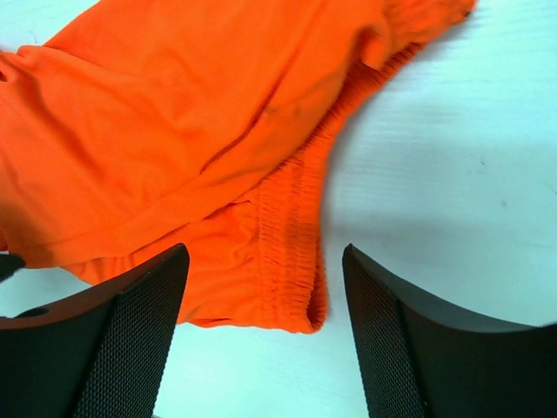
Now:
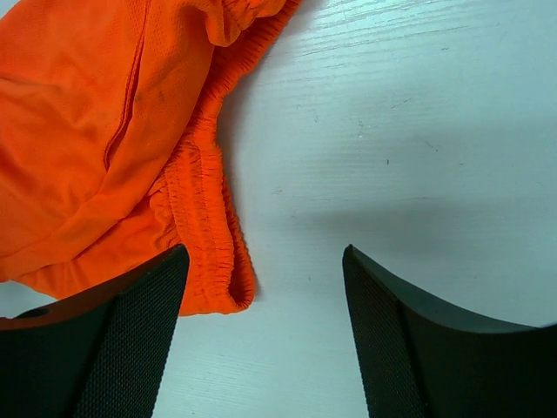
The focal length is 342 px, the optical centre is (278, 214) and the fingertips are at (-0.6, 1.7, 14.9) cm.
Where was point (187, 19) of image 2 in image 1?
[355, 39]
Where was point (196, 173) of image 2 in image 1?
[295, 189]
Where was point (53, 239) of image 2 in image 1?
[114, 232]
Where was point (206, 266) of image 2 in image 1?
[283, 282]
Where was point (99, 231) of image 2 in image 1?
[164, 230]
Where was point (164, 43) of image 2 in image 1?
[324, 61]
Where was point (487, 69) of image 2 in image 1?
out of view
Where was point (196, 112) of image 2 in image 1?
[315, 129]
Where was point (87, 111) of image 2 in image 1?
[189, 111]
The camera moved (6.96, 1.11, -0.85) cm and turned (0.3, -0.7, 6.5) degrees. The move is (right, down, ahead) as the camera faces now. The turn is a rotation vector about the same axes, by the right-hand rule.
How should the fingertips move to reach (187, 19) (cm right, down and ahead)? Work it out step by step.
In image 1: (355, 39)
Lens distortion: small
Corrected for the turn = (355, 39) rotated by (-0.3, 0.7, -6.5) degrees = (339, 33)
Disparity in x = 339 - 187 = 152 px
Pixels from centre = 339 - 278 = 61 px
Depth = (focal length × move right - pixels from centre × move ahead) / disparity = (342 × 6.96 - 61 × (-0.85)) / 152 = (2380.32 - (-51.85)) / 152 = 2432.17 / 152 = 16.0 cm
Right of the camera = (x - centre x) × depth / focal length = (187 - 278) × 16.0 / 342 = -4.3 cm
Down from the camera = (y - centre y) × depth / focal length = (19 - 214) × 16.0 / 342 = -9.1 cm
From the fingertips = (right, down, depth) - fingertips = (-4.3, -9.1, 16.0) - (-0.6, 1.7, 14.9) = (-3.7, -10.8, 1.1) cm
Between the fingers? no
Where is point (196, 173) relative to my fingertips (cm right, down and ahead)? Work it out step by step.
In image 1: (295, 189)
Lens distortion: small
Corrected for the turn = (295, 189) rotated by (-0.3, 0.7, -6.5) degrees = (296, 189)
Disparity in x = 296 - 196 = 100 px
Pixels from centre = 296 - 278 = 18 px
Depth = (focal length × move right - pixels from centre × move ahead) / disparity = (342 × 6.96 - 18 × (-0.85)) / 100 = (2380.32 - (-15.3)) / 100 = 2395.62 / 100 = 24.0 cm
Right of the camera = (x - centre x) × depth / focal length = (196 - 278) × 24.0 / 342 = -5.8 cm
Down from the camera = (y - centre y) × depth / focal length = (173 - 214) × 24.0 / 342 = -2.9 cm
From the fingertips = (right, down, depth) - fingertips = (-5.8, -2.9, 24.0) - (-0.6, 1.7, 14.9) = (-5.2, -4.6, 9.1) cm
Between the fingers? no
